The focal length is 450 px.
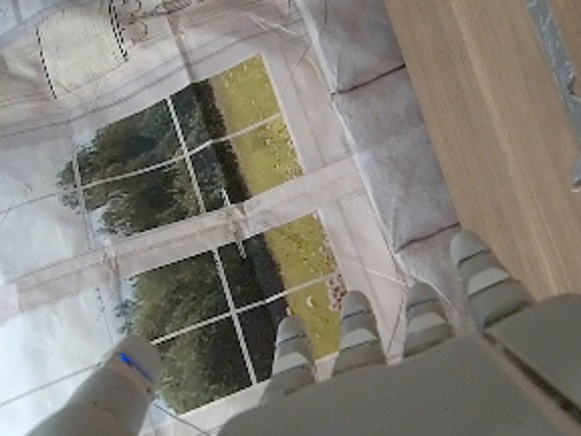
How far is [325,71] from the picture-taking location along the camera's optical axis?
0.560 m

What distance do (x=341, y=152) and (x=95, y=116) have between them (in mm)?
316

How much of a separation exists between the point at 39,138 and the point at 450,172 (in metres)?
0.493

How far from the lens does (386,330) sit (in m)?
0.480

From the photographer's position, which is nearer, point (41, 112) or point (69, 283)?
point (69, 283)

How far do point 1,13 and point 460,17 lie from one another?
0.628 meters

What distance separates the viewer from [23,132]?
57.3 centimetres

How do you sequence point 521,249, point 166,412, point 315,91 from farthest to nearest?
point 315,91, point 166,412, point 521,249

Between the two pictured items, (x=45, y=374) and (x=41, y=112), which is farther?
(x=41, y=112)

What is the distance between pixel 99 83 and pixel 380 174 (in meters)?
0.375

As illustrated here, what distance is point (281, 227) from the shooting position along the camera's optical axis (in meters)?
0.525

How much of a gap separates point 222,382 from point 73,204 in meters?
0.259

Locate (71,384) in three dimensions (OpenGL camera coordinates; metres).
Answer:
(-0.230, -0.162, -0.459)

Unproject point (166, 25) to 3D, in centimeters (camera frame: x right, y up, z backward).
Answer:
(-16.0, 22.6, -60.1)

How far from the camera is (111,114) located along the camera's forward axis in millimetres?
584

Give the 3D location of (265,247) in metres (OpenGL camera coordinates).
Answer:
(-0.029, -0.032, -0.517)

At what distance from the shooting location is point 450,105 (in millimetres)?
431

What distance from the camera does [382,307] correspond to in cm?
48.7

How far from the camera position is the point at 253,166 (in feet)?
1.797

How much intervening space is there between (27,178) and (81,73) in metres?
0.150

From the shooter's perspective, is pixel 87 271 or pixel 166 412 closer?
pixel 166 412

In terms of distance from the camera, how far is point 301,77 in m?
0.562

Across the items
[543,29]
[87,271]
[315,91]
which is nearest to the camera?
[543,29]
